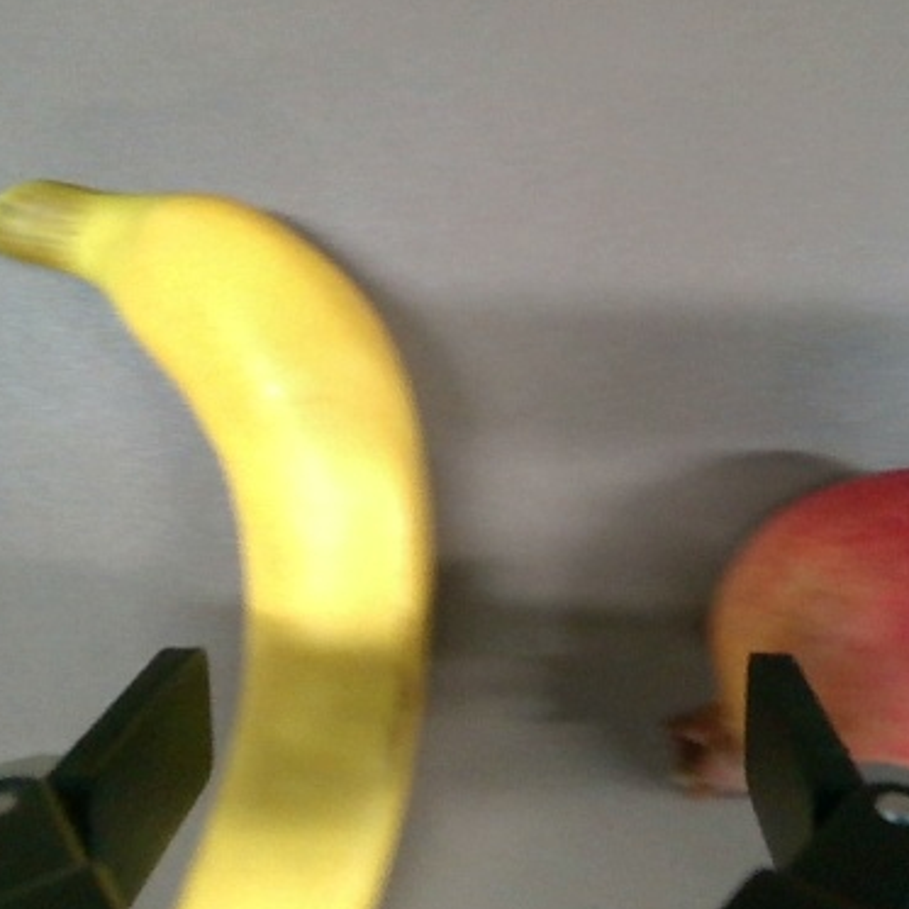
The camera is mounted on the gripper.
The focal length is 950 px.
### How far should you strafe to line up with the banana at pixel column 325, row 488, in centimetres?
2.8 cm to the left.

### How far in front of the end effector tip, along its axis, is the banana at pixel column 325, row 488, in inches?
0.4 in.

